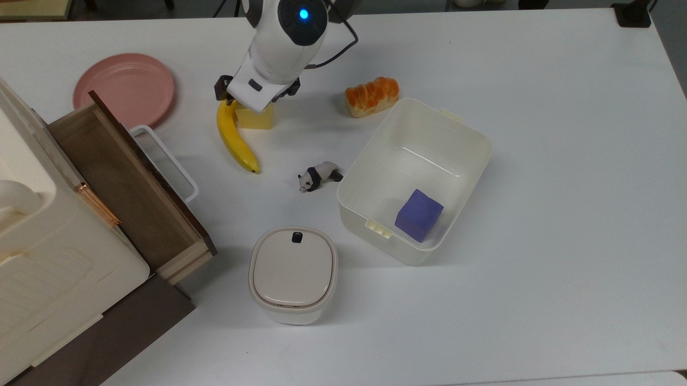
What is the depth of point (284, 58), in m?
0.657
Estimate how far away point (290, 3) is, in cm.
61.5
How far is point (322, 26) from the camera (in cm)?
63.6
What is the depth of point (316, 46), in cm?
65.2
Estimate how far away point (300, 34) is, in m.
0.624
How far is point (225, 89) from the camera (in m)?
0.823
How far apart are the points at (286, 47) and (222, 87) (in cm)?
24.8
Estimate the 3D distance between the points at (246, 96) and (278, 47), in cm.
12.3
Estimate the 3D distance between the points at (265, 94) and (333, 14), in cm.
15.8
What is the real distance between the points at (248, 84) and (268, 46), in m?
0.097
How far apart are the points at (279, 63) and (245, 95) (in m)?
0.092
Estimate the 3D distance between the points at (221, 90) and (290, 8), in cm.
27.4
